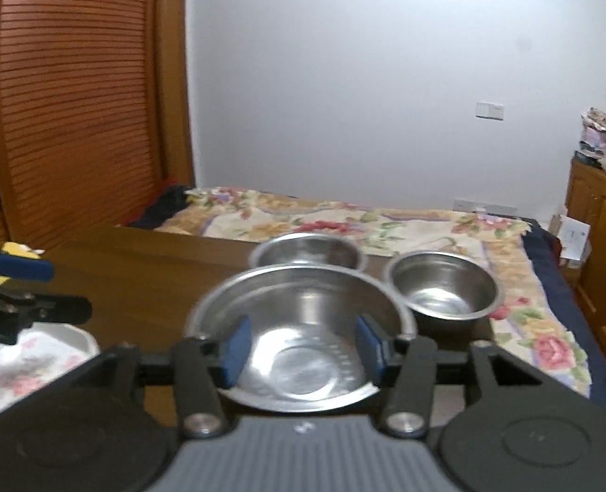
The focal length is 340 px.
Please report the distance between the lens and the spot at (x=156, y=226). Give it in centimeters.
Approximately 114.8 centimeters
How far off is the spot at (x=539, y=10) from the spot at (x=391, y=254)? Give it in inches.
Approximately 69.1 inches
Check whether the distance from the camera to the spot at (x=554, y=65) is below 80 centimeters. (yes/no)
No
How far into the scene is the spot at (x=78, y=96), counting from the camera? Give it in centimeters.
Approximately 84.9 centimeters
